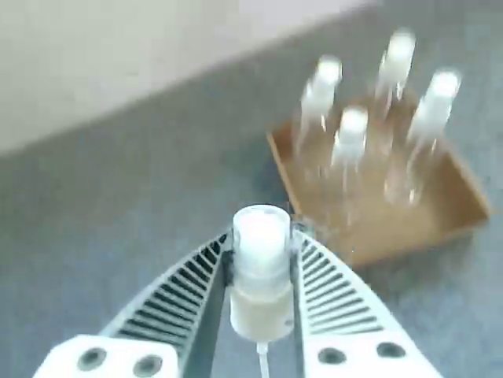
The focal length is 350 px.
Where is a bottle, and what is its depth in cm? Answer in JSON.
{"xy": [311, 134], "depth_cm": 30.6}
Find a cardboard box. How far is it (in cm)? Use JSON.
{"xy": [453, 206], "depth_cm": 34.3}
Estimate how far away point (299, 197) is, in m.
0.38
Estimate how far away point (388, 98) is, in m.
0.32
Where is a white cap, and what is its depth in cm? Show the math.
Position in the image: (351, 134)
Edge pixels: (335, 134), (366, 138)
Span in pixels = √((366 - 335)² + (138 - 134)²) = 31 px
Actual span ≈ 2.2 cm
Distance from the camera = focal length · actual span / span in pixels = 350 · 2.2 / 31 = 24.8 cm
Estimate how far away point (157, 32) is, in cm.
41.9
